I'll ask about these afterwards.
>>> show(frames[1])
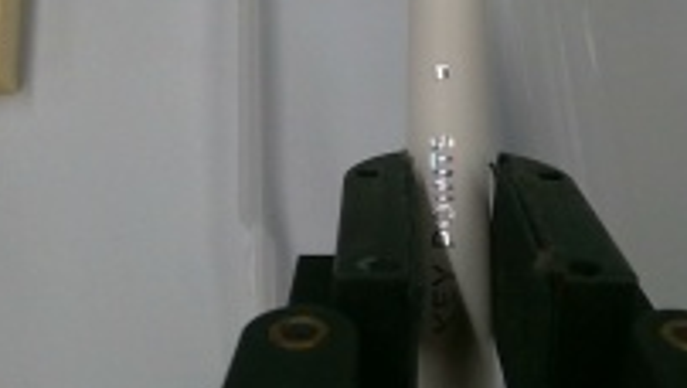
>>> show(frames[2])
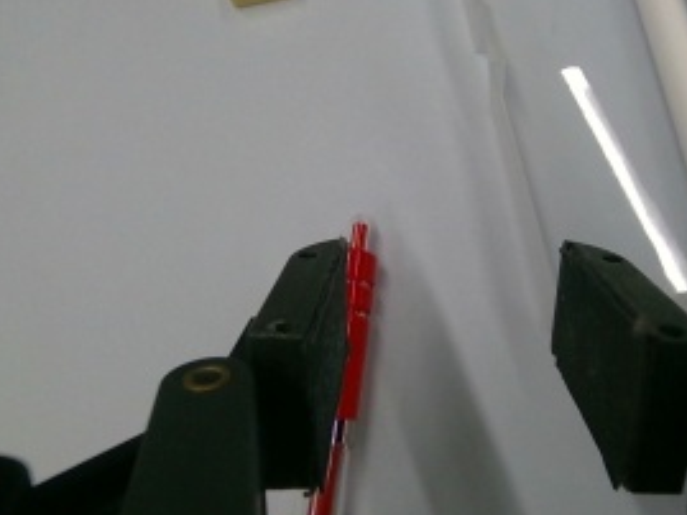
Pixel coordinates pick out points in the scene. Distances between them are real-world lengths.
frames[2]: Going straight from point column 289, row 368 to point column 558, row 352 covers 5.2 cm.
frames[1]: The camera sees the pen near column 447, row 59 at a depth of 9.1 cm.
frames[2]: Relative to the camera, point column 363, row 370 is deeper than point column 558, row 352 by 4.6 cm.
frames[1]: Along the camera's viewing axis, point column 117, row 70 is 18.5 cm out.
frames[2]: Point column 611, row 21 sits 16.8 cm from the camera.
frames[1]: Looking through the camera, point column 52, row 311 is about 16.9 cm away.
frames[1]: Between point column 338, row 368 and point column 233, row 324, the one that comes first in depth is point column 338, row 368.
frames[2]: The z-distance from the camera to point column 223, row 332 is 15.7 cm.
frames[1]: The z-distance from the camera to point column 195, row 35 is 18.7 cm.
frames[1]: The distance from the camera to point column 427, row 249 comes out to 8.8 cm.
